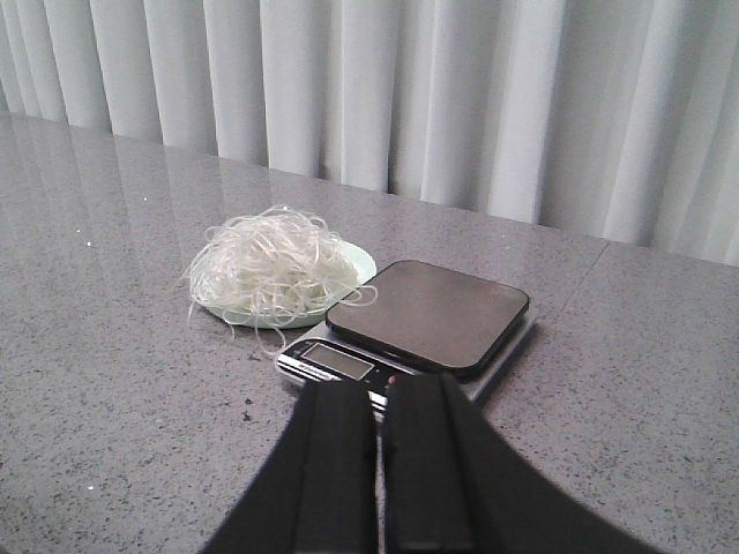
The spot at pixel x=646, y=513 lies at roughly 343 mm from the camera.
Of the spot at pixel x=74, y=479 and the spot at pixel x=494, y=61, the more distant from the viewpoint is the spot at pixel x=494, y=61.
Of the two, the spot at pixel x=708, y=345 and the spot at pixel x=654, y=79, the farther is the spot at pixel x=654, y=79.
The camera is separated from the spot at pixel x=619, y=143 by 703 mm.
